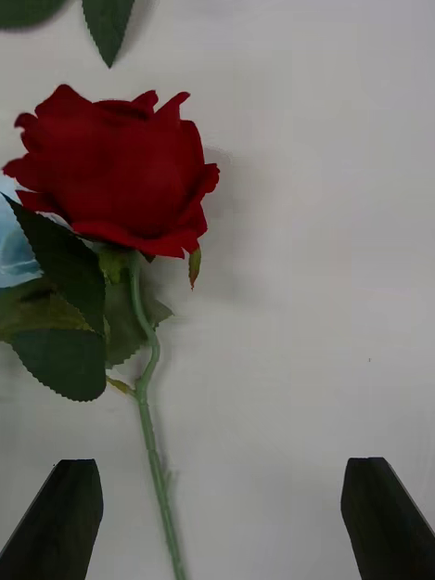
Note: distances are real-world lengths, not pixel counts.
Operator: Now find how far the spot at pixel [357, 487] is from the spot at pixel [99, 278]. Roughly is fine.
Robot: 134 mm
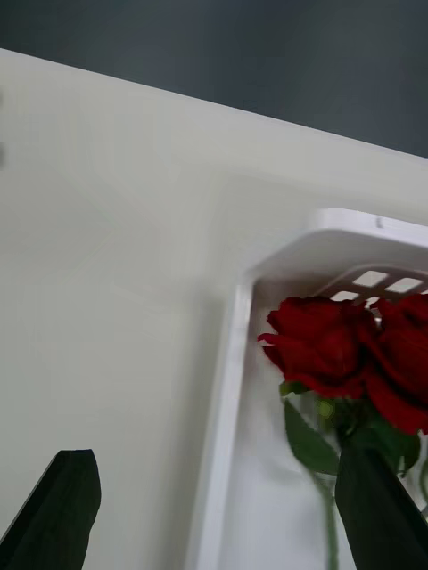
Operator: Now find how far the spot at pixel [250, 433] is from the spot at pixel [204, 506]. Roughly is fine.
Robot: 64 mm
